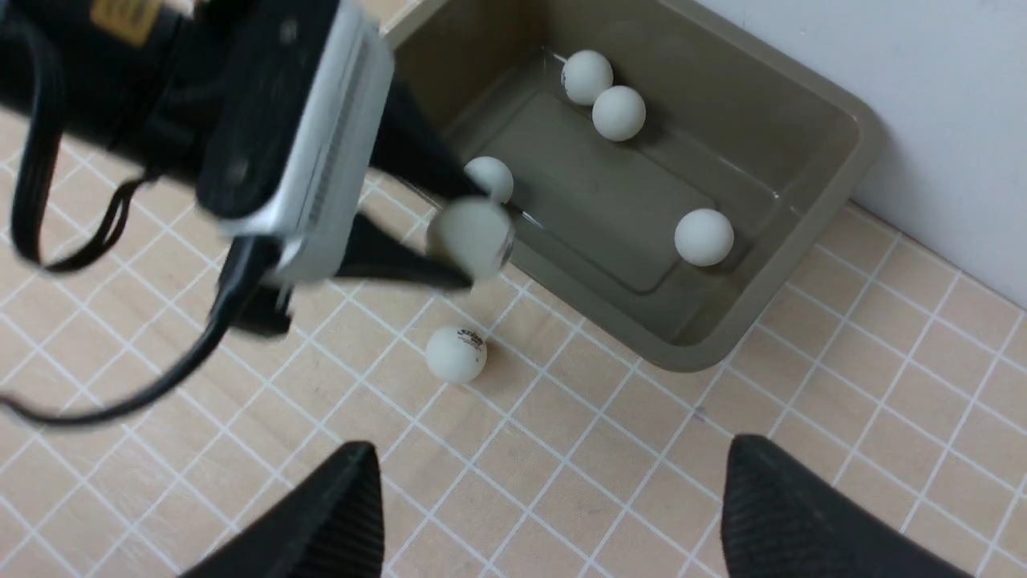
To crop the white table tennis ball at 704,235 out of the photo while keeping the plain ball at 619,111, which edge should you trim from: top or bottom?
Bottom
If you swept your gaze across the photo from one side edge to the other, which edge, left or right, should you start from to reach the white table tennis ball at 704,235 as late as possible?
Left
If this photo were cut into a left photo and a right photo, which one, right or left, would the white table tennis ball at 704,235 mostly fit into?
Right
